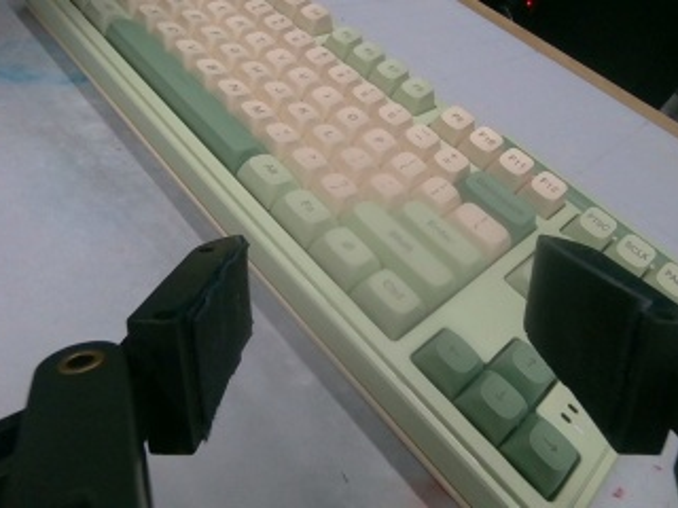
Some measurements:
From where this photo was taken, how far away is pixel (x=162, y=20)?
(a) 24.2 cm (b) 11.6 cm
(a)
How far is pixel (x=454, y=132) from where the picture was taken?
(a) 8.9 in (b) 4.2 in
(a)
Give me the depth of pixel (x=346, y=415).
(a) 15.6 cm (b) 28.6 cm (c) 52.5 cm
(a)
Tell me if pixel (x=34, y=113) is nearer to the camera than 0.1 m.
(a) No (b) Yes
(a)
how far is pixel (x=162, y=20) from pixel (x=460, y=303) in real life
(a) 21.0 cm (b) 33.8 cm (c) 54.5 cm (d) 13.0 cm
(a)
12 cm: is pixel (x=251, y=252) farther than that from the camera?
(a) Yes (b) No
(a)
